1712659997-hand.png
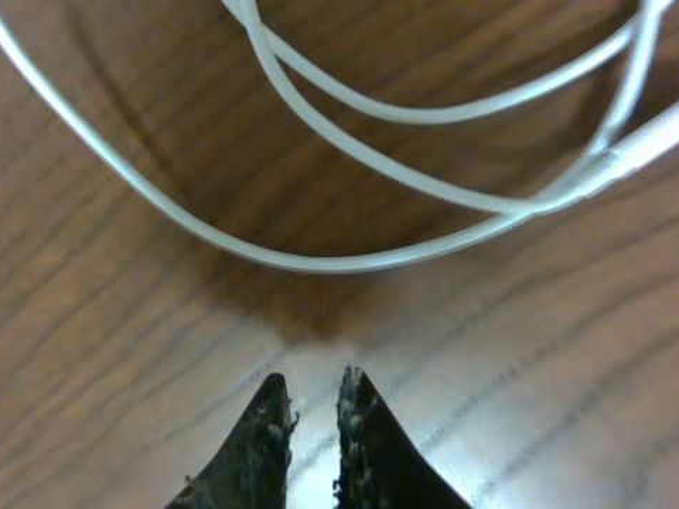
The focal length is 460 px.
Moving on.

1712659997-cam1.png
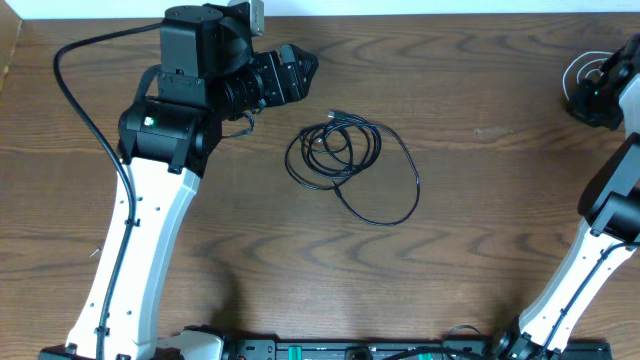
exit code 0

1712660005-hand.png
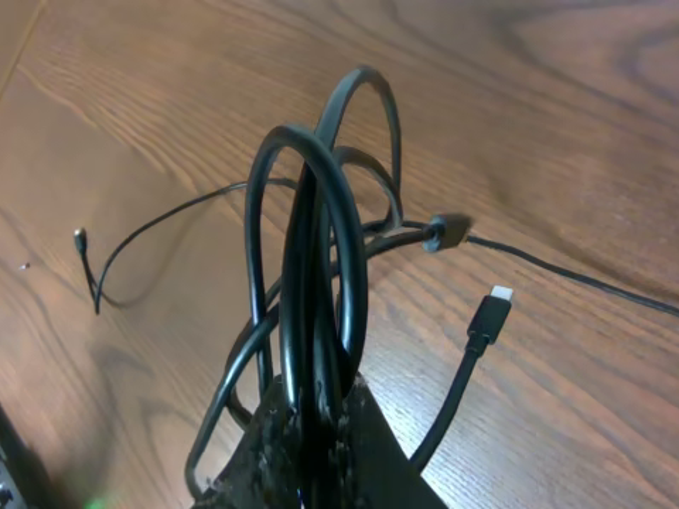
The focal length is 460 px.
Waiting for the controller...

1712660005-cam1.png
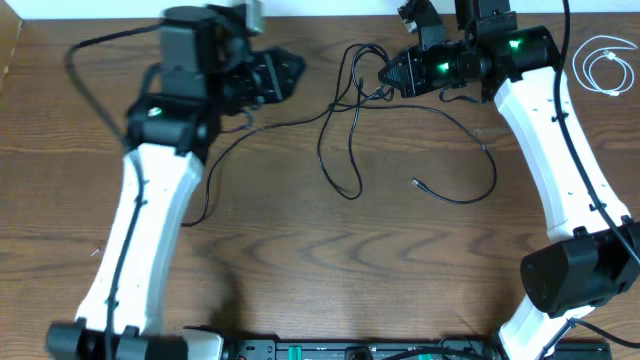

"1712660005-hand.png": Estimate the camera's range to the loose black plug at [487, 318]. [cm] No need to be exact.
around 33 centimeters
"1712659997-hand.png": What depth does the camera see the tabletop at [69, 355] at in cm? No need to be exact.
around 12 centimeters
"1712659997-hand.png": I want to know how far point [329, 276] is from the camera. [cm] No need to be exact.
around 11 centimeters
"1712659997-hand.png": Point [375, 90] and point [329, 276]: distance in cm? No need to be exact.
around 4 centimeters
